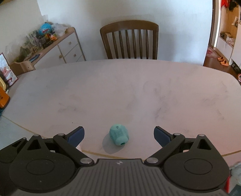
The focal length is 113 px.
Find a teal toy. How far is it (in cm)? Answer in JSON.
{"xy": [119, 136], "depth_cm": 17.7}
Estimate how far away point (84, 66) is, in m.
0.374
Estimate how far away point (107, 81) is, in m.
0.301
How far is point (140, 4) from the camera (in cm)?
64.2
